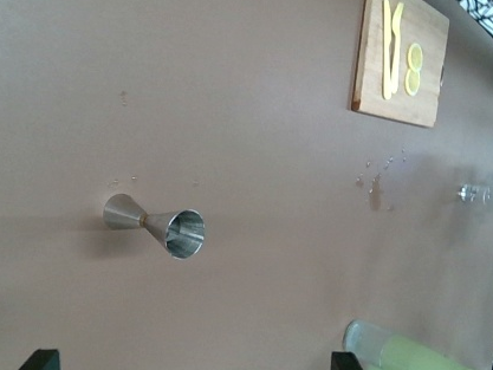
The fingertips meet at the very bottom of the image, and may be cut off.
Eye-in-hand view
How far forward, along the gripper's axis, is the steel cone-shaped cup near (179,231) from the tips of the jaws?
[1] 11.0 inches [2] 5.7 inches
1
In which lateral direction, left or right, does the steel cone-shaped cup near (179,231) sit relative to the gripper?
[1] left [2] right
1
